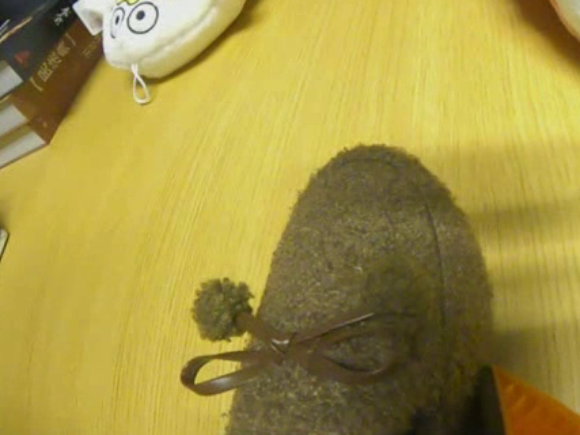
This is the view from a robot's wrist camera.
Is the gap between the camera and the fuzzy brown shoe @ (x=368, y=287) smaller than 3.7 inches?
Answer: no
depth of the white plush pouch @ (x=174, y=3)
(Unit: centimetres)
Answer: 34.1
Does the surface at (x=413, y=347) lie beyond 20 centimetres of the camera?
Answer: no
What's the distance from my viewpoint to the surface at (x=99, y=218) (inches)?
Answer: 13.3
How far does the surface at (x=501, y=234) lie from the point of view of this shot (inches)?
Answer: 7.4
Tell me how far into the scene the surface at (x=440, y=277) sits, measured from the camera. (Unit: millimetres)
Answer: 134
